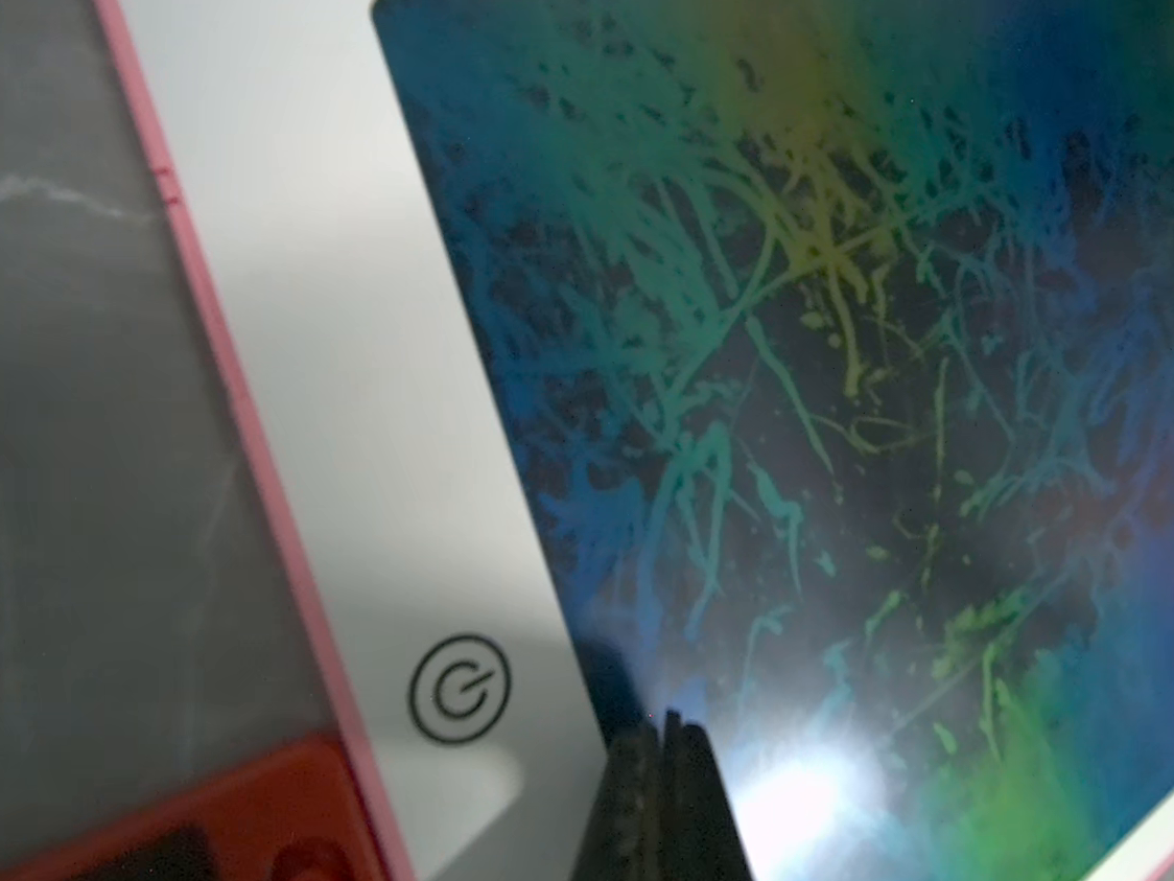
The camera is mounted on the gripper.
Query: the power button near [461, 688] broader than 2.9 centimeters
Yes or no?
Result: No.
